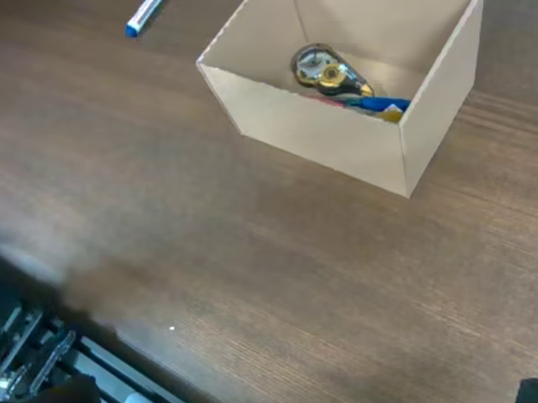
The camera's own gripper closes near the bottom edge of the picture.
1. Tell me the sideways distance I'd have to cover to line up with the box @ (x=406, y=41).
right by 8.9 cm
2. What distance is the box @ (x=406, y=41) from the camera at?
40.2 cm
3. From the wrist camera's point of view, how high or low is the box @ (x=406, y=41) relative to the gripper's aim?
up by 7.1 cm
